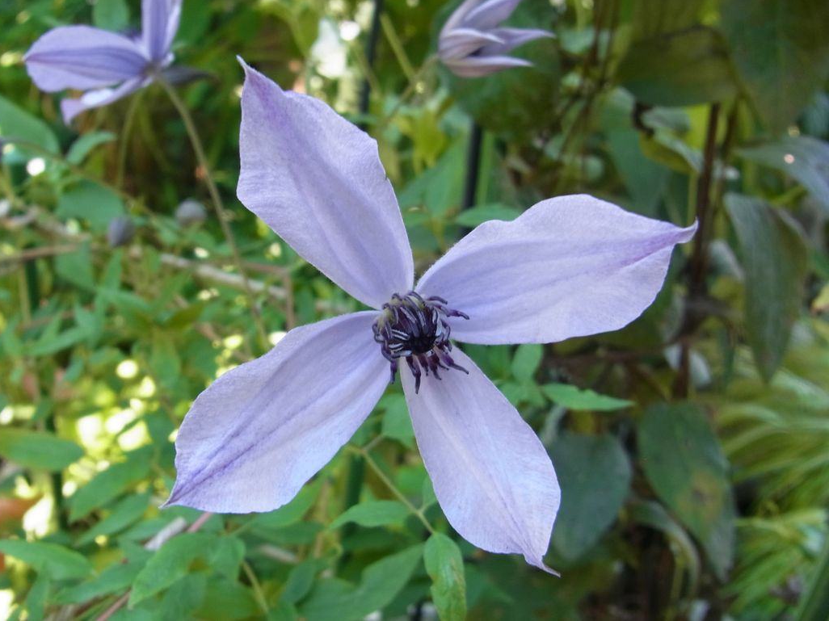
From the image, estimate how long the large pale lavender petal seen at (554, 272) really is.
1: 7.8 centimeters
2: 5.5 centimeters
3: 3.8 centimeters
2: 5.5 centimeters
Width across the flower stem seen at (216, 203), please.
0.2 centimeters.
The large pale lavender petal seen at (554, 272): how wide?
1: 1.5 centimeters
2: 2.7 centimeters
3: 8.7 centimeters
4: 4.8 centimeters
2: 2.7 centimeters
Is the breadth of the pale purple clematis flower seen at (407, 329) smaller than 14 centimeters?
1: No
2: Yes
2: Yes
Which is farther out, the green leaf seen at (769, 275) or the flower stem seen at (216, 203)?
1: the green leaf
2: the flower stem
1: the green leaf
